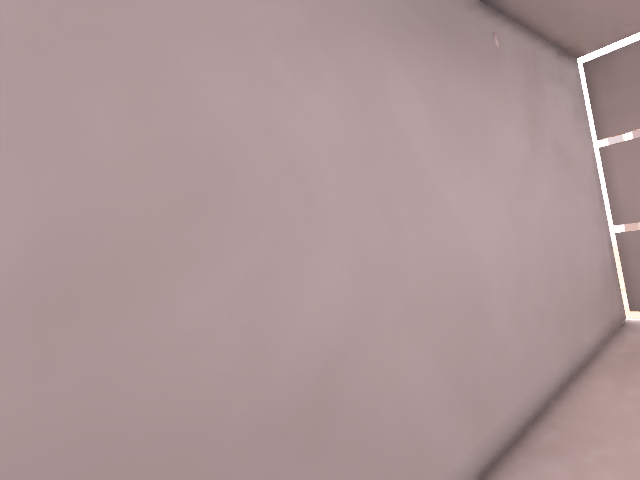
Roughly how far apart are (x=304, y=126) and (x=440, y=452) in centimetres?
41.6

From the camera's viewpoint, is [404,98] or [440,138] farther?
[440,138]

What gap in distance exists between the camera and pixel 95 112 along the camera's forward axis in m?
0.270

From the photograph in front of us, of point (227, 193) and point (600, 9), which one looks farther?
point (600, 9)

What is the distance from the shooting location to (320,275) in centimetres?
38.2

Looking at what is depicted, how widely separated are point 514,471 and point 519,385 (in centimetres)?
14.1

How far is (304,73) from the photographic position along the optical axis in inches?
15.86

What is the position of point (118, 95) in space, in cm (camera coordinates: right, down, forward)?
(-14.8, -10.6, 28.1)

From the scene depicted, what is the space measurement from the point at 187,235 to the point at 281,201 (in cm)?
9.7

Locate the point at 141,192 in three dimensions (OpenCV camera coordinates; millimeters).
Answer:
(-132, -35, 283)

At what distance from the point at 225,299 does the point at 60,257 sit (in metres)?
0.118

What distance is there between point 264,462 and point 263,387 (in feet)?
0.196

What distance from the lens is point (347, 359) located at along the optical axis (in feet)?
1.281

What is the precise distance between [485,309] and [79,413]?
0.525 m

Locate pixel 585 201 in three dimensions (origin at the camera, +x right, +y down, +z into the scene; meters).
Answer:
(0.665, -0.096, 0.960)

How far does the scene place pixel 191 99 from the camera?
1.042 ft

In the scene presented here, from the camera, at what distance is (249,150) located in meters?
0.347

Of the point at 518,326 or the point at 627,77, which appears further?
the point at 627,77

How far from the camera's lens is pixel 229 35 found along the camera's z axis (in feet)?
1.146

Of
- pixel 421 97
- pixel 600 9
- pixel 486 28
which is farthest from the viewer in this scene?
pixel 600 9

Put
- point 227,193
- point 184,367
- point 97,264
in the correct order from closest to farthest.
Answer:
point 97,264 < point 184,367 < point 227,193

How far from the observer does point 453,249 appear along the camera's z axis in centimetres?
54.4

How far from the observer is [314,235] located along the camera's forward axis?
0.383 metres
